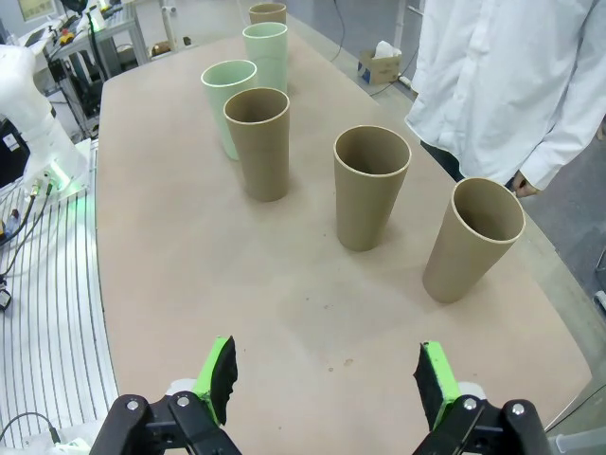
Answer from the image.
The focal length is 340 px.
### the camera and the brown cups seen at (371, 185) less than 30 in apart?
Yes.

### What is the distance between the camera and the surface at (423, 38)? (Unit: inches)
27.8 in.

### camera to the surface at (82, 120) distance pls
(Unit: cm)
210.5 cm.

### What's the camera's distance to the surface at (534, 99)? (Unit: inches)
19.1 in.

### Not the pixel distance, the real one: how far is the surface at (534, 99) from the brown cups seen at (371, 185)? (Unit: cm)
43.3 cm.

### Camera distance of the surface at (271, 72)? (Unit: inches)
24.6 in.

